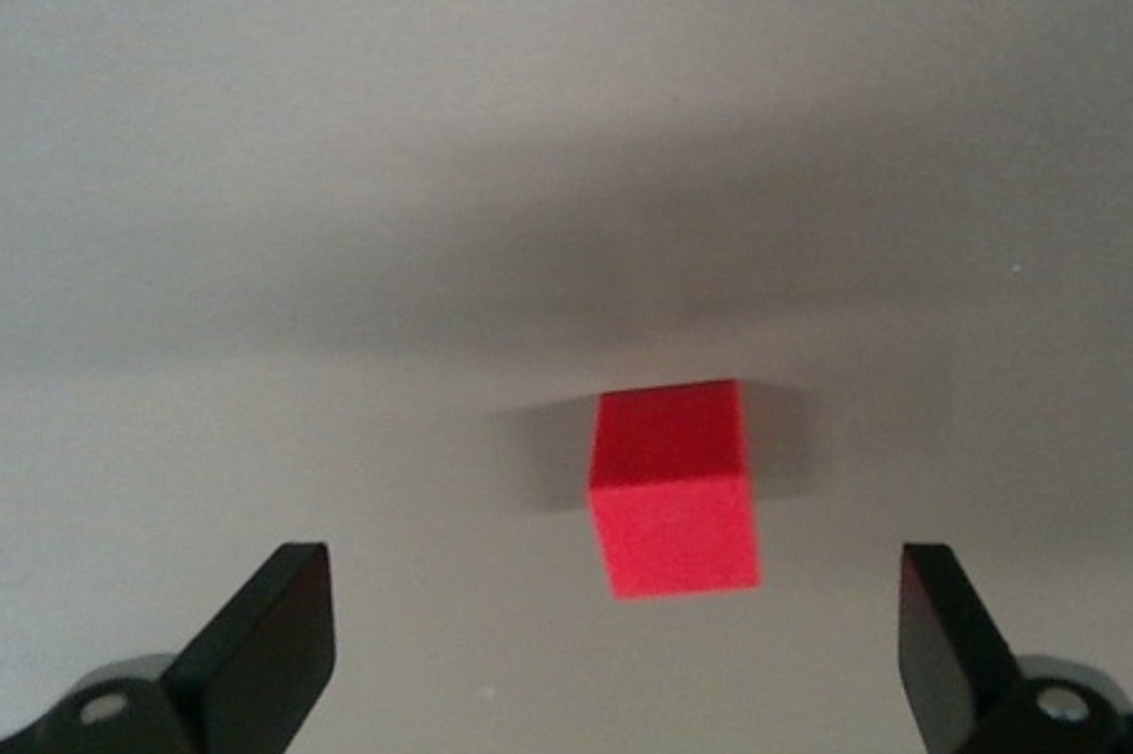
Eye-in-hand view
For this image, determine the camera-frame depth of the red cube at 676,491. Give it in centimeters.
20.3 cm.

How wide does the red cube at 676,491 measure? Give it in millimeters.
Around 35 mm, I'd say.

